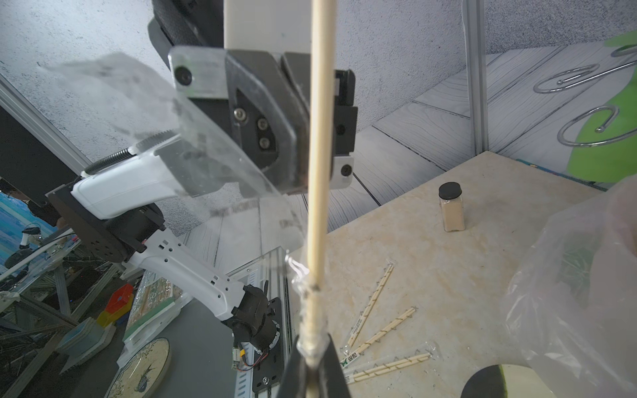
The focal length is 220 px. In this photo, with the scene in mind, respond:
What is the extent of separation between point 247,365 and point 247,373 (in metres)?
0.014

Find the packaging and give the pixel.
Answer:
(303, 299)

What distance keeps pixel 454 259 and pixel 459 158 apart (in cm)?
39.1

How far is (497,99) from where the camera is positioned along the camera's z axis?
59.0 centimetres

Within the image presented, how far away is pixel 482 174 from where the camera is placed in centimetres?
60.3

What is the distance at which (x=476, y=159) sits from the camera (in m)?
0.656

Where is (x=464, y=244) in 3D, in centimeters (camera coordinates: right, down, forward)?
(32.4, 6.7, 48.1)

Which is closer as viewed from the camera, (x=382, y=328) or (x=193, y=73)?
(x=193, y=73)

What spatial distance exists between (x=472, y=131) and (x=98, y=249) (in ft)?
2.974

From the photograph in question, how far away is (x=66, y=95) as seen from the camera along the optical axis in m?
0.485

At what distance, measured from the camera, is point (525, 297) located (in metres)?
0.193

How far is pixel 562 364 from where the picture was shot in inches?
6.47

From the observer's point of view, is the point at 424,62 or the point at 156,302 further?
the point at 156,302

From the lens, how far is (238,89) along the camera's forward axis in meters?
0.095

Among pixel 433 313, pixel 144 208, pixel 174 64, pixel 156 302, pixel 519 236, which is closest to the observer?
pixel 174 64

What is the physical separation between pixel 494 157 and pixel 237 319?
76.4 cm

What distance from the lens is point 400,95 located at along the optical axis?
597mm

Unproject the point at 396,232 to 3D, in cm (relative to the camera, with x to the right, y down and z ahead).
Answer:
(21.7, 5.1, 58.7)
